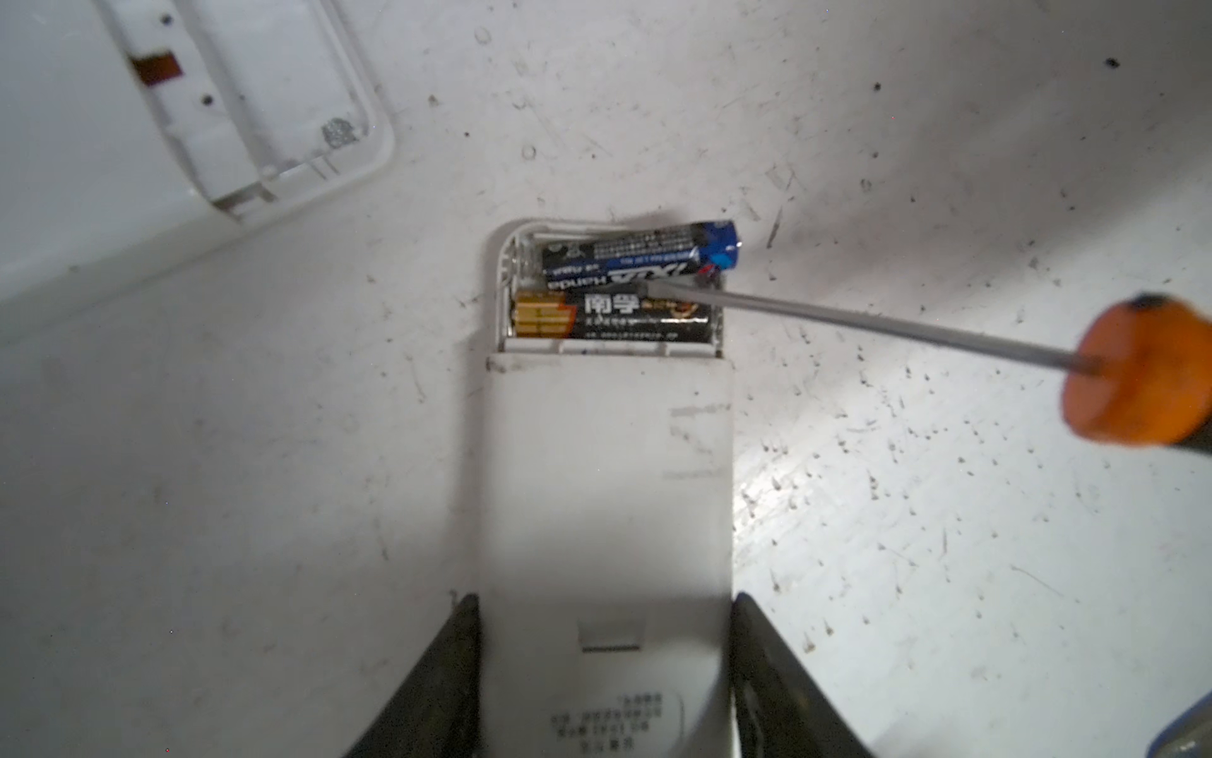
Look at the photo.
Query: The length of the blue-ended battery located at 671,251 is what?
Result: 4.2 cm.
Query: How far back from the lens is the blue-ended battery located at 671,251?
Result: 9.0 cm.
